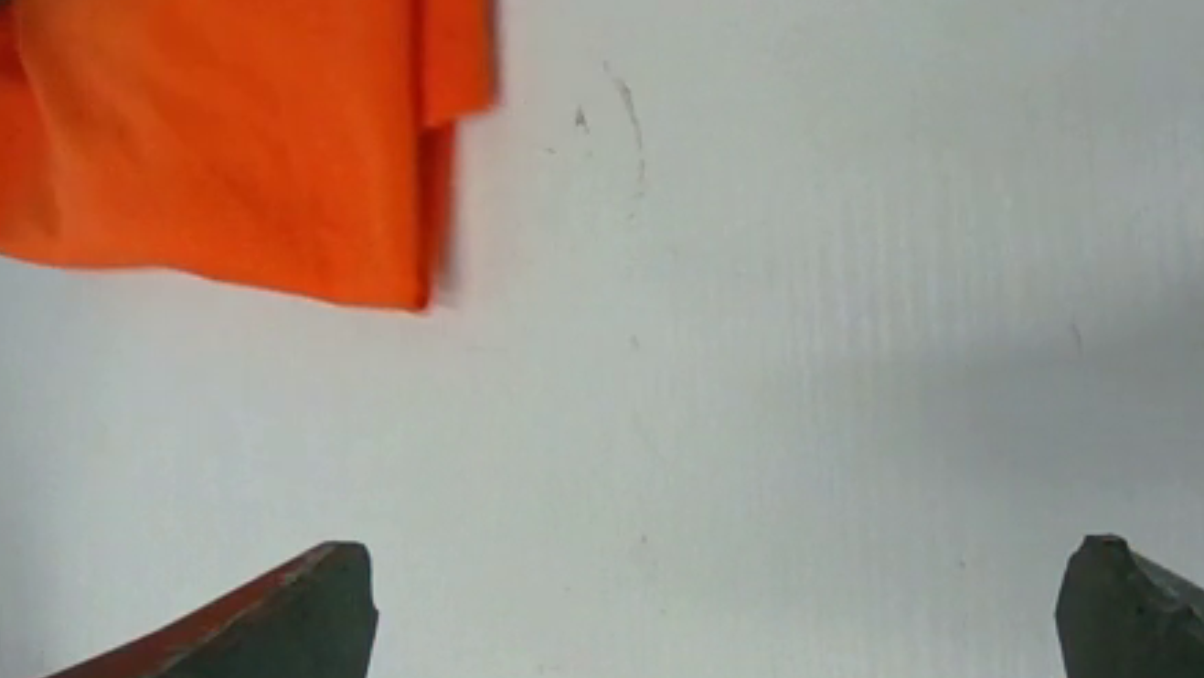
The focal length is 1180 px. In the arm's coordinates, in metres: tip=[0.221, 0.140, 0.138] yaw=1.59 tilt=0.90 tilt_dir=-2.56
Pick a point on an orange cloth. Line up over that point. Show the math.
Orange cloth: pixel (226, 69)
Where the gripper would land: (1038, 423)
Offset right in the picture ≈ -0.249 m
Offset up in the picture ≈ 0.090 m
Picture right, in the arm's axes = (cos(yaw), sin(yaw)) = (cos(1.59), sin(1.59)) = (-0.019, 1.000)
Picture up, in the arm's axes = (-sin(yaw), cos(yaw)) = (-1.000, -0.019)
Move = offset right × picture right + offset up × picture up = -0.249 × (-0.019, 1.000) + 0.090 × (-1.000, -0.019) = (-0.085, -0.251) m
New position = tip + move = (0.221, 0.140) + (-0.085, -0.251) = (0.136, -0.111) m
Distance to move = √((-0.085)² + (-0.251)²) = 0.265 m
Lined up to begin with (within 0.02 m)? 0.265 ≥ 0.02, so no
